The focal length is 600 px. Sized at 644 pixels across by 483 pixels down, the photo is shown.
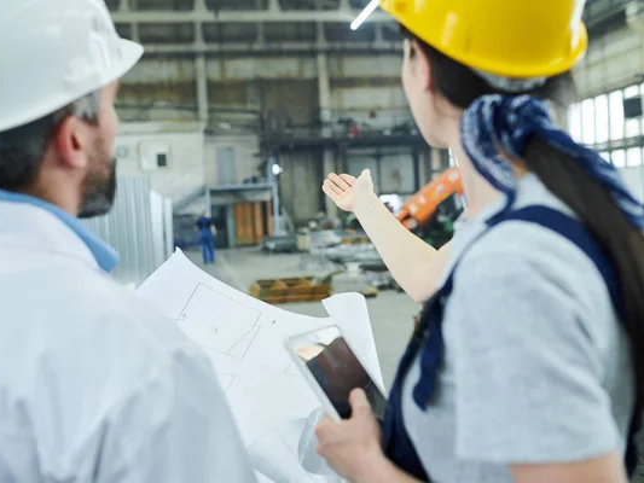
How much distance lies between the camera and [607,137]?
14290mm

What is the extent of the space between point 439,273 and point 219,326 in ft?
1.83

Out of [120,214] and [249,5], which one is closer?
[120,214]

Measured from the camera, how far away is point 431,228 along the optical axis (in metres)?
10.4

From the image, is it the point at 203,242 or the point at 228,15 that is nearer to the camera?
the point at 203,242

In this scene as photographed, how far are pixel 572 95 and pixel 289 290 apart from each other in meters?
7.92

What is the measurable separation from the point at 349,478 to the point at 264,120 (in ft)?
59.6

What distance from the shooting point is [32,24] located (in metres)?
0.90

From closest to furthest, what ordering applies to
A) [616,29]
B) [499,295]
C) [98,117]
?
[499,295] → [98,117] → [616,29]

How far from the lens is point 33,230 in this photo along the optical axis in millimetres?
846

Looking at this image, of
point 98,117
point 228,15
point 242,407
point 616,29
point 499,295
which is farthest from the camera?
point 228,15

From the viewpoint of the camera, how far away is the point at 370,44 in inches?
756

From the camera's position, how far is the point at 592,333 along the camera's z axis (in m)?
0.69

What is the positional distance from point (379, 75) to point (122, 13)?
8.04 meters

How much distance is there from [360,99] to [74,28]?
1907cm

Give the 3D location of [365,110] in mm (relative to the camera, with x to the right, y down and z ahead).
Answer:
(1401, -4227, 19508)

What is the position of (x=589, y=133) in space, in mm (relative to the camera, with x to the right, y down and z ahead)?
(6567, -2660, 14968)

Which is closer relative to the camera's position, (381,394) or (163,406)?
(163,406)

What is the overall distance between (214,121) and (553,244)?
60.7ft

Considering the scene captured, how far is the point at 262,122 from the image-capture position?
18584mm

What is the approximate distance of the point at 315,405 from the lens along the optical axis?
1446 mm

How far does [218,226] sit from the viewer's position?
18267 millimetres

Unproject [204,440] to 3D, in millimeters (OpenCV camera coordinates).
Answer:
(-158, 268, 814)
